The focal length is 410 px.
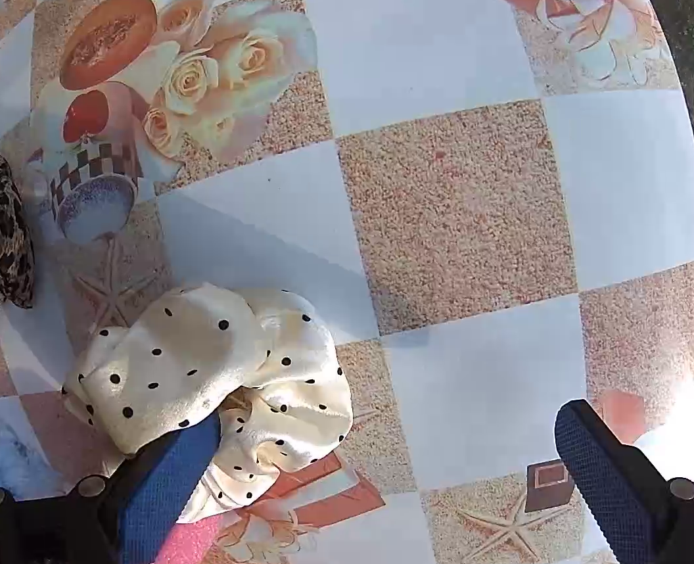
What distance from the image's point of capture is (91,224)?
0.124 meters

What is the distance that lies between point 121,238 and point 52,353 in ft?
0.222

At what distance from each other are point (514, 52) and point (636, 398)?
0.119 m

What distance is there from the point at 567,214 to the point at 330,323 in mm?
76

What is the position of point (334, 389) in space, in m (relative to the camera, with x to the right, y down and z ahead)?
(-0.004, 0.031, 0.115)

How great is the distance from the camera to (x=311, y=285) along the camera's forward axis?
0.117m

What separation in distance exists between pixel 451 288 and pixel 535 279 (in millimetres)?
25

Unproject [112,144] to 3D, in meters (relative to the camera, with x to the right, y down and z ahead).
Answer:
(-0.082, -0.047, 0.117)

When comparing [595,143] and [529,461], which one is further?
[529,461]

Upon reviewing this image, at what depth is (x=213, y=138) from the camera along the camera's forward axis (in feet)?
0.369

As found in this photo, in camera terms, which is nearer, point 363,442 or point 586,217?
point 586,217

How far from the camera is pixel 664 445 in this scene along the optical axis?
112 millimetres

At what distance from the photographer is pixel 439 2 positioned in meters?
0.096

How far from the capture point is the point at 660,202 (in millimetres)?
97

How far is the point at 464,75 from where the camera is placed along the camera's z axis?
0.325ft

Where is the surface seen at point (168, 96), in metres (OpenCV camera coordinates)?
(-0.058, -0.059, 0.112)

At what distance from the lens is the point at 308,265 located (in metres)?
0.116

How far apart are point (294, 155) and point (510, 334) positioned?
8.1 cm

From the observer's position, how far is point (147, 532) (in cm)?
6.4

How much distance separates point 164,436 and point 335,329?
0.187ft
